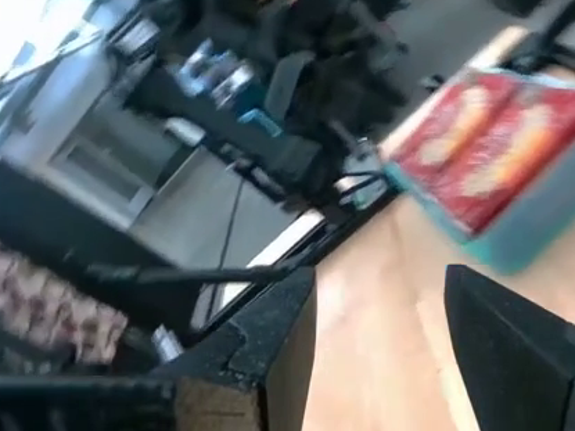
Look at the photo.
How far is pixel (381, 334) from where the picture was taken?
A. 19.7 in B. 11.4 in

A

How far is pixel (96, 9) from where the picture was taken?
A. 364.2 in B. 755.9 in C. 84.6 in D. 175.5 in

D

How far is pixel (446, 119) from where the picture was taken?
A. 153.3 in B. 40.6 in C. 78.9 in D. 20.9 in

D

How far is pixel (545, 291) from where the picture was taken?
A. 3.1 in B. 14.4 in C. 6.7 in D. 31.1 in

B

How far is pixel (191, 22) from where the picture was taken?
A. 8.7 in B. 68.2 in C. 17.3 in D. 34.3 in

C

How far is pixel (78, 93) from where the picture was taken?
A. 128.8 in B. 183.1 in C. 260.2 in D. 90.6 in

B

